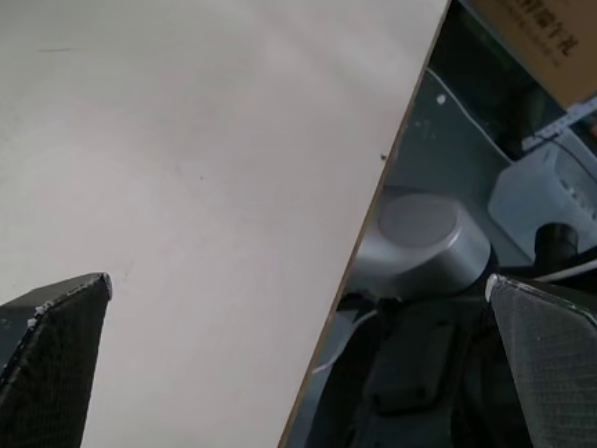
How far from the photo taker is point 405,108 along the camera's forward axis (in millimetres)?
229

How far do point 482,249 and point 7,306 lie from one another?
1.279 ft

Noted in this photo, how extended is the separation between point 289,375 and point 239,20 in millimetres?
136

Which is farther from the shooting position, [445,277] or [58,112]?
[445,277]

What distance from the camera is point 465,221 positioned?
41.3cm

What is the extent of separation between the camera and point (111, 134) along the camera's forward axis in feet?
0.512

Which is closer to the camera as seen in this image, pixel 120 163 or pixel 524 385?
pixel 524 385

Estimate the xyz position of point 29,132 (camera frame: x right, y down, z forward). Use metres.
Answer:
(-0.073, -0.025, 0.142)

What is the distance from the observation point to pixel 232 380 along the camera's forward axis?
0.141 m

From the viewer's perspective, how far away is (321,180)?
0.196 meters

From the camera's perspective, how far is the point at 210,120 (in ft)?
0.588

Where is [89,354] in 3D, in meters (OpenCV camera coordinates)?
(-0.034, 0.021, 0.085)

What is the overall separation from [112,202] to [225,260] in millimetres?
36

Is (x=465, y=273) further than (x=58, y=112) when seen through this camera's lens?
Yes

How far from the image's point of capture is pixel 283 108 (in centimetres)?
20.4

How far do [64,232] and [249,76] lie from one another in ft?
0.318

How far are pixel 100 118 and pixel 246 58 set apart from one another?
0.070m

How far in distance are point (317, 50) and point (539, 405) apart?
0.574 feet

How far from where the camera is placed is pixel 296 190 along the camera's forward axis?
187 millimetres

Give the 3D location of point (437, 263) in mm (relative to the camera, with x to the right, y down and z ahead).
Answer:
(99, 29, 402)

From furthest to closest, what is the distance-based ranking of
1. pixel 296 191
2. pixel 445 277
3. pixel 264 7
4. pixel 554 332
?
1. pixel 445 277
2. pixel 264 7
3. pixel 296 191
4. pixel 554 332

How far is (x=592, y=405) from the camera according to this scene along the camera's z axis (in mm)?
74

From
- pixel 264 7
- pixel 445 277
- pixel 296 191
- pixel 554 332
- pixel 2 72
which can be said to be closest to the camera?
pixel 554 332
